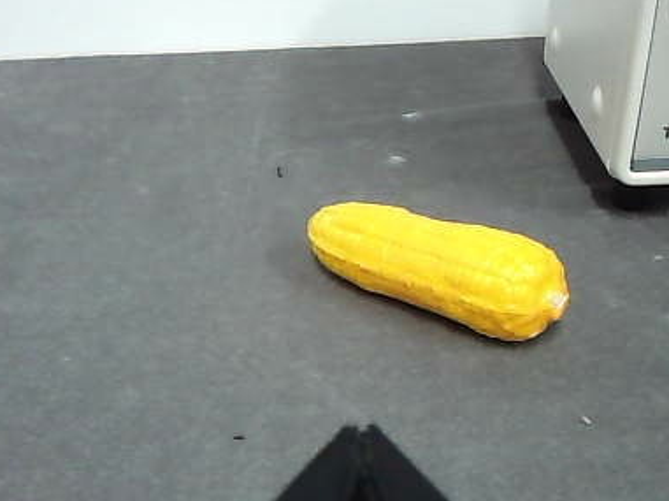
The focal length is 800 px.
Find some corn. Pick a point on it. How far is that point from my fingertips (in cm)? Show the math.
Where the fingertips would meet: at (365, 482), depth ≈ 12.3 cm
Corn: at (438, 268), depth ≈ 34.3 cm
Forward = object depth - fingertip depth = 34.3 - 12.3 = 22.0 cm
Right of the fingertips ≈ 3.3 cm
Down from the fingertips ≈ -4.0 cm
Distance = sqrt(forward^2 + right^2 + down^2) = sqrt(22.0^2 + 3.3^2 + (-4.0)^2) = 22.6 cm
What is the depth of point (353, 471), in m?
0.11
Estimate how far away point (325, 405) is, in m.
0.32
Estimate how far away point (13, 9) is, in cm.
71.8
